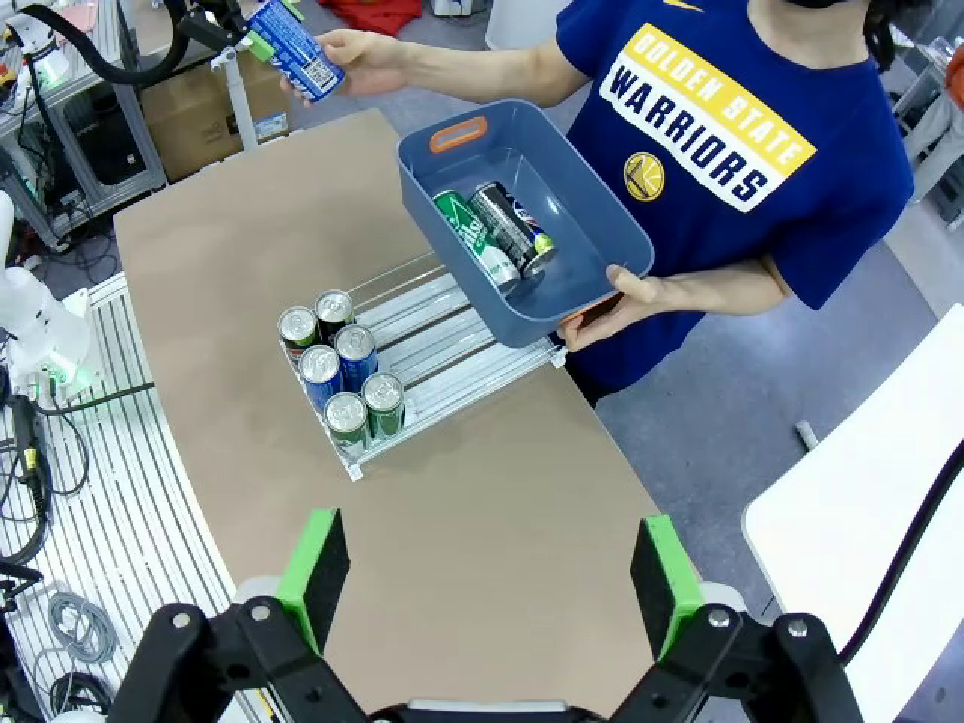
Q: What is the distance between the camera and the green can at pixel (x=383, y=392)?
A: 657 mm
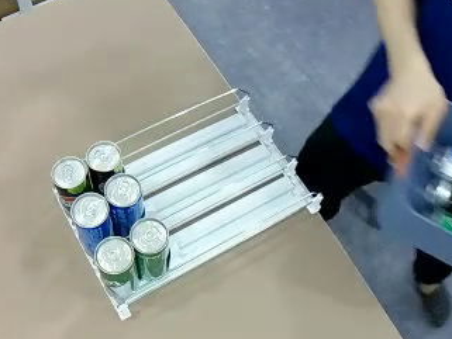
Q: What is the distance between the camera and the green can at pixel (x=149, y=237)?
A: 657 mm
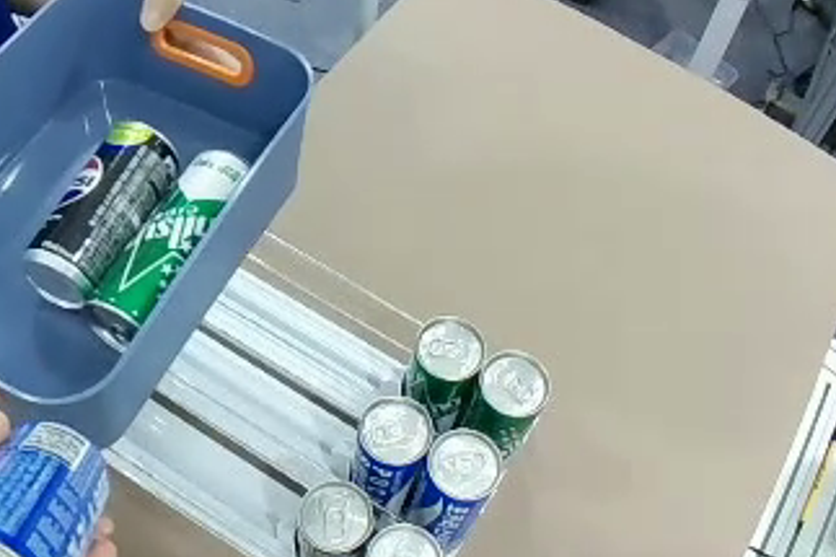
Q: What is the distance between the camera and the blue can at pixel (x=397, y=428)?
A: 632 mm
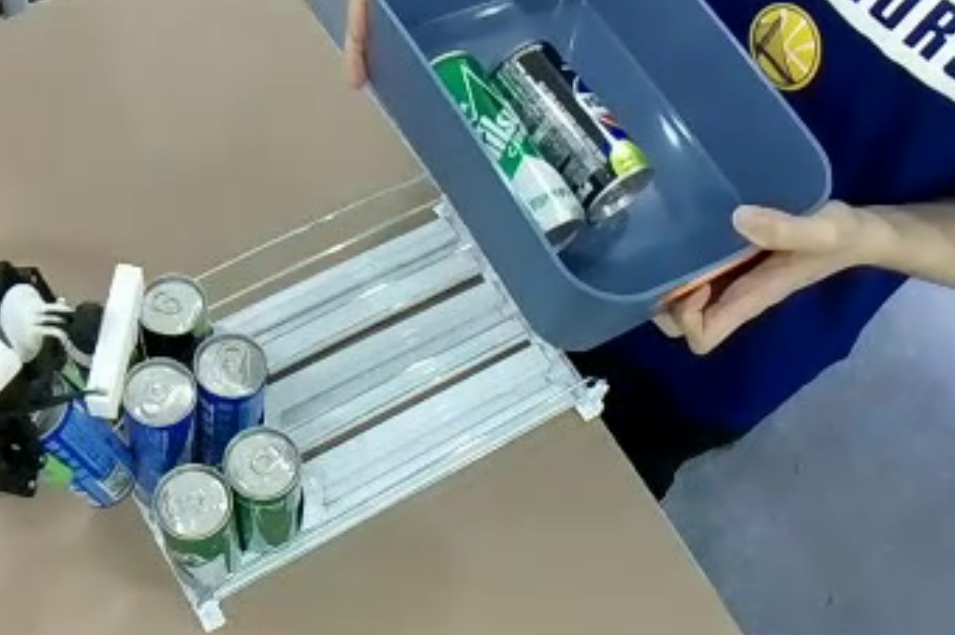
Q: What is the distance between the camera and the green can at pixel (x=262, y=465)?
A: 658 mm
